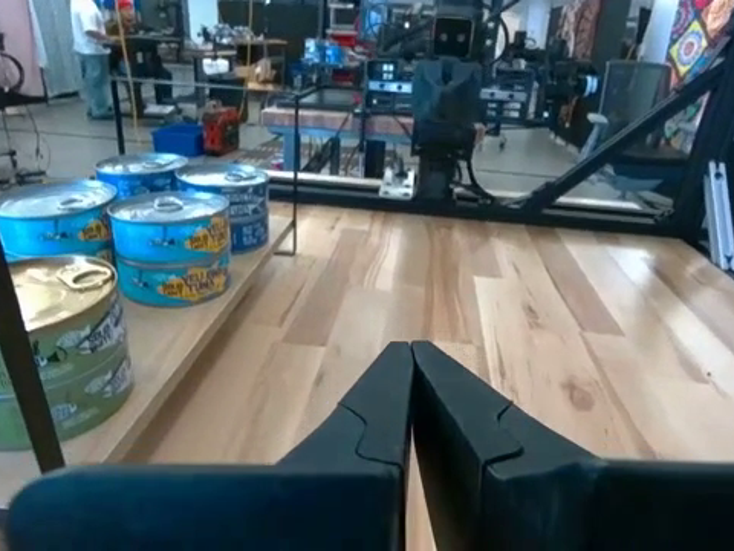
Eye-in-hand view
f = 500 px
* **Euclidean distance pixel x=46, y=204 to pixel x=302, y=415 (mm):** 243
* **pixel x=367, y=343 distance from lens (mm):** 418
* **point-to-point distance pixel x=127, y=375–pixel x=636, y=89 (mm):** 4048
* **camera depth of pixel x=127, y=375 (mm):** 269
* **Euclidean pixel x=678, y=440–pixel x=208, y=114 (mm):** 4338
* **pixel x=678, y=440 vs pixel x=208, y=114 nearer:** pixel x=678, y=440
